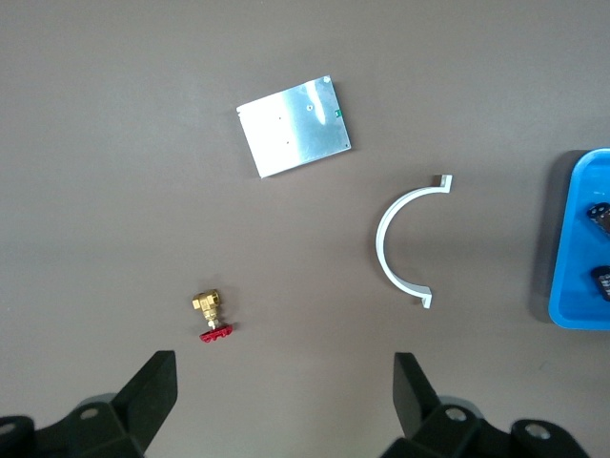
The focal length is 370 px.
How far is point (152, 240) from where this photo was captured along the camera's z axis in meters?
0.575

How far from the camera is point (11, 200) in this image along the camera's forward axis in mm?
568

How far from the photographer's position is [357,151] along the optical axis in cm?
53.3

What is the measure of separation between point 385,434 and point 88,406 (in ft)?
2.098

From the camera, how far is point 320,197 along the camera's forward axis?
550 mm

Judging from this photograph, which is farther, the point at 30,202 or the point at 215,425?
the point at 215,425

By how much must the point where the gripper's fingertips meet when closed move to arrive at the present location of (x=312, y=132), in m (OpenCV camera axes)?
(0.016, -0.197, 0.328)

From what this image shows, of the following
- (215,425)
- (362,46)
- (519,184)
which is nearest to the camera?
(362,46)

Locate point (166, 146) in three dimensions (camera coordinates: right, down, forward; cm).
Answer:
(-20.9, -12.7, 54.2)

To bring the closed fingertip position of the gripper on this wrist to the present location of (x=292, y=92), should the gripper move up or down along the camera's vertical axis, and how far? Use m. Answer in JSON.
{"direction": "up", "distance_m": 0.246}

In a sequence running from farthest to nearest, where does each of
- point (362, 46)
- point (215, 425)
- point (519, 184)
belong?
point (215, 425) > point (519, 184) > point (362, 46)

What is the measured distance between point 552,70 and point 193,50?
19.47 inches

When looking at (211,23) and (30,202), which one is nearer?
(211,23)

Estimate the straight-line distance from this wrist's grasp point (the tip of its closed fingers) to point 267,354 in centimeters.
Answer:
47.1

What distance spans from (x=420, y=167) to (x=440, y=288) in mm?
191

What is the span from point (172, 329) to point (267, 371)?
0.562 feet

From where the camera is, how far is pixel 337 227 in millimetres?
559

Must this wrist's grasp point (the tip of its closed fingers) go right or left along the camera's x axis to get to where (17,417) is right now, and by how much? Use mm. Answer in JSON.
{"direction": "left", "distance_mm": 70}

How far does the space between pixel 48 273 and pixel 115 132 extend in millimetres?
260

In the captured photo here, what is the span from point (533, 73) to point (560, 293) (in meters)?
0.327

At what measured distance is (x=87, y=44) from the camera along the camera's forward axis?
514 mm

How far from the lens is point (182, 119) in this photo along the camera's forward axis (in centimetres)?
53.2

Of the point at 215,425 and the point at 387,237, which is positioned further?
the point at 215,425

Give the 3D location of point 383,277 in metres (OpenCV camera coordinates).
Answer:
(0.117, 0.068, 0.574)

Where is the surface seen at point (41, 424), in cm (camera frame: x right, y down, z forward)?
(-47.7, 34.2, 65.7)

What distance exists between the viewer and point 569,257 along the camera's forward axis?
55.1cm

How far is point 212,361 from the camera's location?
0.618m
